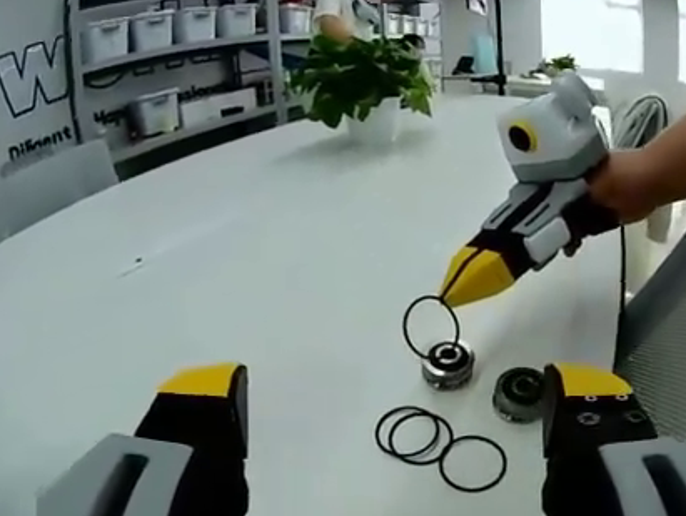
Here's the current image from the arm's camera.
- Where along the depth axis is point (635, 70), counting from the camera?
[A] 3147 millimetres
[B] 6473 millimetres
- A
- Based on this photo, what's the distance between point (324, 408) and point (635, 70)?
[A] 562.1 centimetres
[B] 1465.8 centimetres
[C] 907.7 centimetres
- A
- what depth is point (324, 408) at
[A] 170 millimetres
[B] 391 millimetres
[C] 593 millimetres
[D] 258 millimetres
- D
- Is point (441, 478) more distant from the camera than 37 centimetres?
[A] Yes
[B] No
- B
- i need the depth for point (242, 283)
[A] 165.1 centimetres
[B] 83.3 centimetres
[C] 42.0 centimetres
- C
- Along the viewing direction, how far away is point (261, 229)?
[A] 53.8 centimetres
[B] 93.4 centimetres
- A
